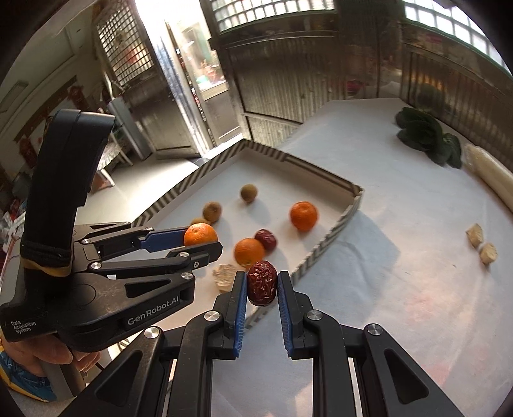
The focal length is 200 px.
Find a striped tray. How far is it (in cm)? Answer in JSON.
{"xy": [166, 204], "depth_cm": 29.1}
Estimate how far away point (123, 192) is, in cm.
196.1
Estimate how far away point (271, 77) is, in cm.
68.8
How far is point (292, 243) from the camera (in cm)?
22.8
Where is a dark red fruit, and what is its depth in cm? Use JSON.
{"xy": [262, 275], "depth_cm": 11.4}
